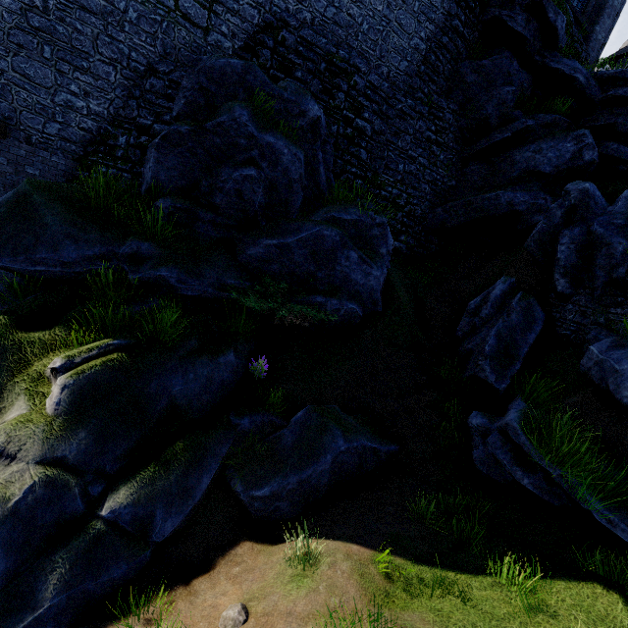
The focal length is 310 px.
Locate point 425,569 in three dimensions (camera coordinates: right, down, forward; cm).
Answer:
(169, 387, 476)

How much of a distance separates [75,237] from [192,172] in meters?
3.33

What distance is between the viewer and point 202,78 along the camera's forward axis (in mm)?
8547

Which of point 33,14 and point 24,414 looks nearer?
point 24,414

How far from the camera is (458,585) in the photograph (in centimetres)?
450

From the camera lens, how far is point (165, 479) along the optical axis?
5047mm

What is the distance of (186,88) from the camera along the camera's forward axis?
867 cm

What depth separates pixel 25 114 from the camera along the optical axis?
9070 millimetres

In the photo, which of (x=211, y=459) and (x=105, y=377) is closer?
(x=105, y=377)

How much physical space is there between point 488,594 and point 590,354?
17.7 ft

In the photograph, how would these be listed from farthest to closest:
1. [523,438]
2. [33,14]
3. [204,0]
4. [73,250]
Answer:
[204,0] > [33,14] > [73,250] > [523,438]

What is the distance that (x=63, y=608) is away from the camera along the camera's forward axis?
3.95 metres

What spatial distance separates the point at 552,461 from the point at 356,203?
8019 millimetres

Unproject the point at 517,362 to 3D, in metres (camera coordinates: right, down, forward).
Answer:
(5.38, 1.28, 8.30)

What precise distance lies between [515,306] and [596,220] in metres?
3.94

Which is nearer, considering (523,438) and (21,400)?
(21,400)

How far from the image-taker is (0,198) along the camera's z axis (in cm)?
684

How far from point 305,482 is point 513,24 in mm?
18378

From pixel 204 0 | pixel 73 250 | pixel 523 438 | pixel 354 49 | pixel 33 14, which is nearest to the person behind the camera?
pixel 523 438

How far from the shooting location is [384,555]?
490cm

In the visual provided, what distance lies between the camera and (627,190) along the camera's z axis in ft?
33.8

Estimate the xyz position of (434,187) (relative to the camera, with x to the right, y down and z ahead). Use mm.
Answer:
(5509, -5779, 14391)

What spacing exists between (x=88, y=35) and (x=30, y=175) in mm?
4356
